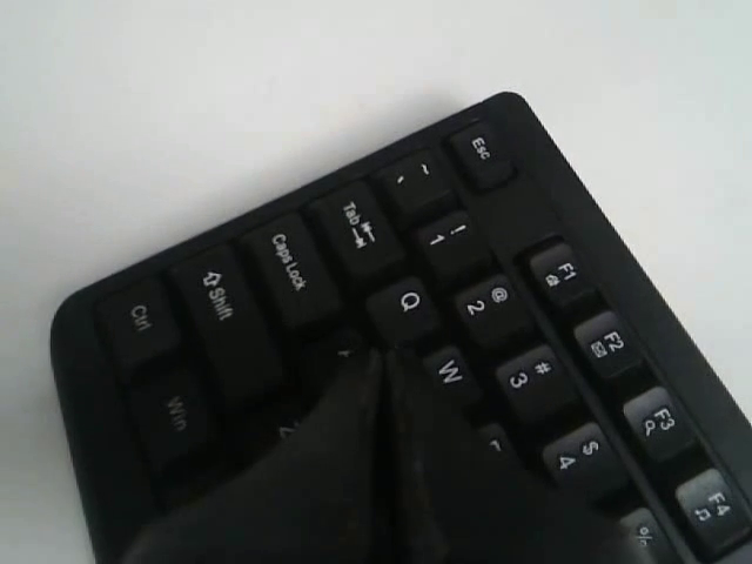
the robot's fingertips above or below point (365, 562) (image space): above
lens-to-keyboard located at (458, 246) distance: 14 centimetres
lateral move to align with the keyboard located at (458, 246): right 2 centimetres
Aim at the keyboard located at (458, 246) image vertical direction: up
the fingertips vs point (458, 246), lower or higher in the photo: lower
